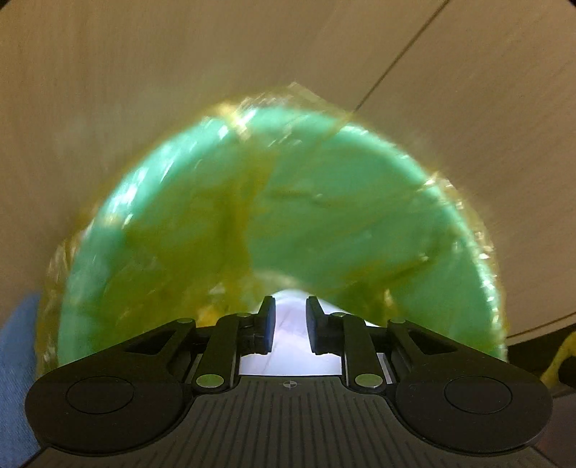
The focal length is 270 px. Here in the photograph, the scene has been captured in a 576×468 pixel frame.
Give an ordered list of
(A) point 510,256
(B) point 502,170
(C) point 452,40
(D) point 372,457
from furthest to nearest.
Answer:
(A) point 510,256, (B) point 502,170, (C) point 452,40, (D) point 372,457

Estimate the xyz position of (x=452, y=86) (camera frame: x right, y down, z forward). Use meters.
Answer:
(0.123, -0.112, 0.149)

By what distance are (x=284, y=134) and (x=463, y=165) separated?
0.15m

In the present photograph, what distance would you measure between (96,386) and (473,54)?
0.26 meters

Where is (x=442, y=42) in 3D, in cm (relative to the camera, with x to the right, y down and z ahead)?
(11.1, -13.9, 13.0)

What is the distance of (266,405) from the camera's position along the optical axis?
51 millimetres

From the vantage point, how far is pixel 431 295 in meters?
0.23

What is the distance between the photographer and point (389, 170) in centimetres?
19.3

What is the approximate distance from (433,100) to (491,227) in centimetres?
12.7

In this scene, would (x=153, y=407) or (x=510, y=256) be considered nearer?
(x=153, y=407)

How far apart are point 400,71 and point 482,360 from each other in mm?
194

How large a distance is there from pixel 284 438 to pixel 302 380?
0.062 ft

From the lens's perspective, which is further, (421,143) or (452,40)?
(421,143)

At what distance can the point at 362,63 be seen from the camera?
0.16 m

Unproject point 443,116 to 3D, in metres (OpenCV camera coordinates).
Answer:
(0.122, -0.094, 0.169)

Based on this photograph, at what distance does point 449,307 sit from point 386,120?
0.599ft

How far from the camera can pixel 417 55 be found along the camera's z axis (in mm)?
147

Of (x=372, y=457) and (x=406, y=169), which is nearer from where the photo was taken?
(x=372, y=457)

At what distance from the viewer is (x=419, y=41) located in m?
0.14

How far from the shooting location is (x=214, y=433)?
4.2 centimetres

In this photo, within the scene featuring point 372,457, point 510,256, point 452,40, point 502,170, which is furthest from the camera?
point 510,256

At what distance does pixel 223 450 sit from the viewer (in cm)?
3.8

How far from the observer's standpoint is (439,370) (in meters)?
0.06
